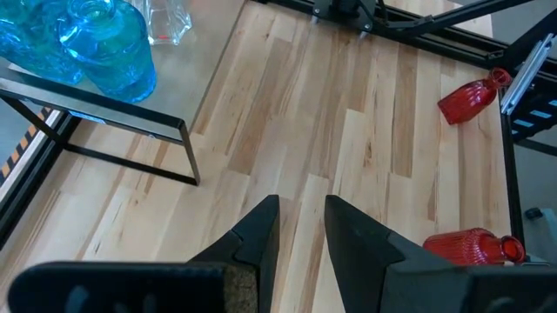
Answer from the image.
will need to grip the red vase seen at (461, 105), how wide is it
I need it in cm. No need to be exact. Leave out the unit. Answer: 5
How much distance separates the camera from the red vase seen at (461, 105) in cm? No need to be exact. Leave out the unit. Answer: 50
